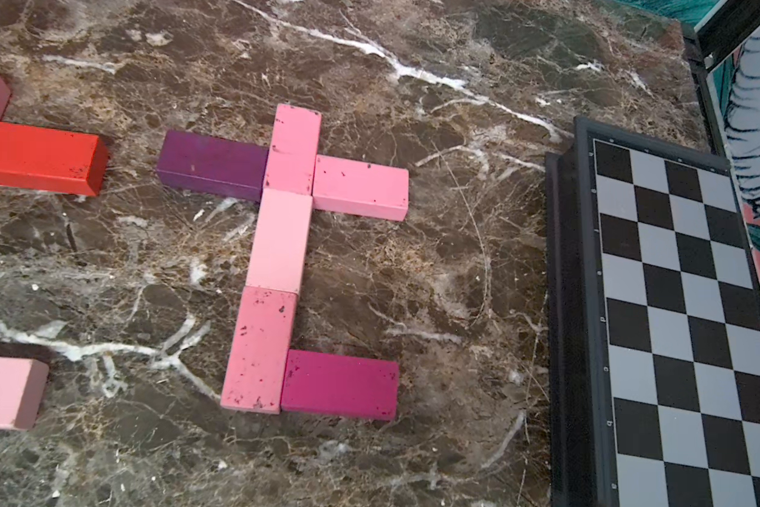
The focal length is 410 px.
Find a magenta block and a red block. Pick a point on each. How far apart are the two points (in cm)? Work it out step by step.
Magenta block: at (332, 385), depth ≈ 21.6 cm
Red block: at (19, 157), depth ≈ 21.9 cm
Difference in the image plane ≈ 20.3 cm
Depth difference = 21.9 − 21.6 = 0.3 cm
Straight-line distance = √(difference in the image plane² + depth difference²) = √(20.3² + 0.3²) = 20.3 cm
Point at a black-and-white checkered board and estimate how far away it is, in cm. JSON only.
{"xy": [704, 481], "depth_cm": 21.8}
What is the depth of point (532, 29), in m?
0.36
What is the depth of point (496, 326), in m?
0.26
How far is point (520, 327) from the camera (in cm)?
26.6
